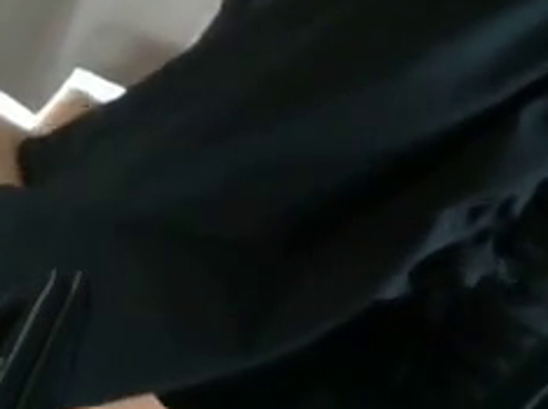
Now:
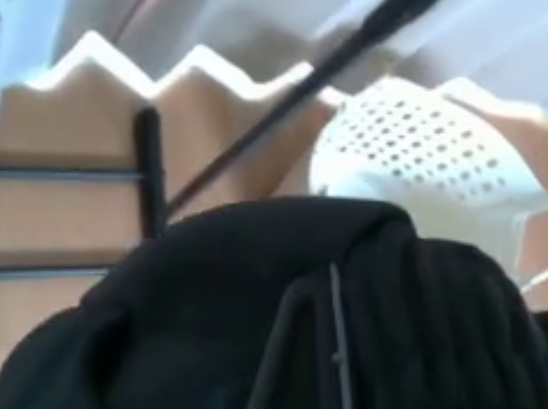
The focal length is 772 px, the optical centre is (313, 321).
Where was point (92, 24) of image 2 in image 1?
out of view
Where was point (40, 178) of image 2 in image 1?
out of view
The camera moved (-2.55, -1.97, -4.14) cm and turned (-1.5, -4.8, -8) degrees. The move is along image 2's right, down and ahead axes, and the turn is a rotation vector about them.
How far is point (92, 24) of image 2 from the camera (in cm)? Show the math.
Match in image 1: out of view, so can't triangulate
Depth by eye ≈ 119.1 cm
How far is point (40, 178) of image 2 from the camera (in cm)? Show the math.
Match in image 1: out of view, so can't triangulate
Depth by eye ≈ 120.5 cm
